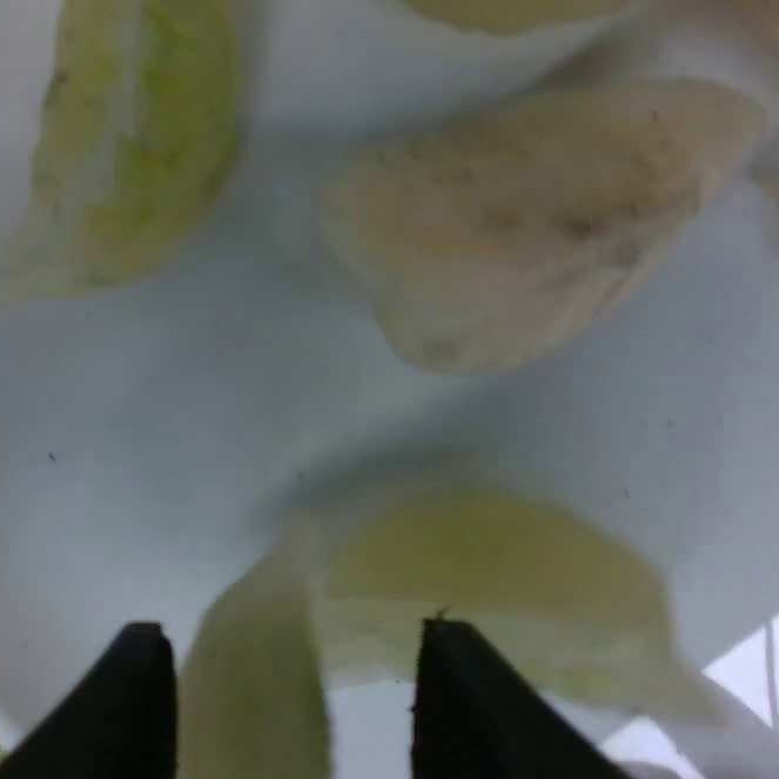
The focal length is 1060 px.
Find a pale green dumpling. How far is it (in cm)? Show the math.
Position in the image: (134, 154)
Endpoints: (41, 135), (217, 193)
Size in the image = √((217 − 41)² + (193 − 135)²) = 185 px
Actual size ≈ 2.2 cm
Depth = focal length × actual size ÷ size in the image = 1060 × 2.2 ÷ 185 = 12.6 cm
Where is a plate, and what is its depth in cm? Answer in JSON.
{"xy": [45, 459], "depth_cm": 14.7}
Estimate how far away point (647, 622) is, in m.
0.159
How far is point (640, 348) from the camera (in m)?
0.155
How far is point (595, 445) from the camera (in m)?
0.156
